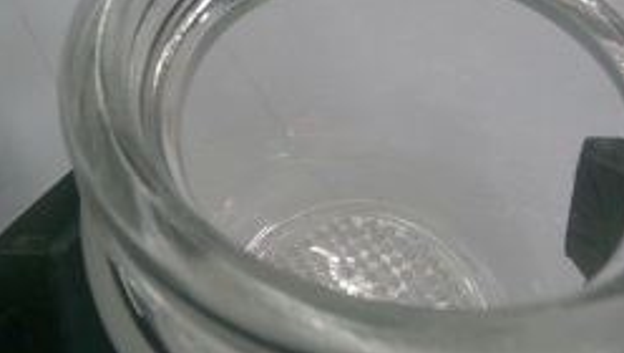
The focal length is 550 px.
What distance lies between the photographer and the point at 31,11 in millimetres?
385

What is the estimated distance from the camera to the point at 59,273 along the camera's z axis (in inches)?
2.67

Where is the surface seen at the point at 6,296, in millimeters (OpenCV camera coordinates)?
(-37, 14, 68)

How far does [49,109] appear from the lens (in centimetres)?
31.7

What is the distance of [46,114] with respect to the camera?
12.37 inches

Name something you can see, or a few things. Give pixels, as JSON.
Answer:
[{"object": "clear glass jar", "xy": [421, 165]}]

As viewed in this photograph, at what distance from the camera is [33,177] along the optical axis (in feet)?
0.932

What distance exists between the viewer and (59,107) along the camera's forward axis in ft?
1.040

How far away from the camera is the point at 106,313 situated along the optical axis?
0.076 m

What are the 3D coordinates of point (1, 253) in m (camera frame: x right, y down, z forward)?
(-0.037, 0.009, 0.066)

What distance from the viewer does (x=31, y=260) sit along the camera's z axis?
0.066 metres
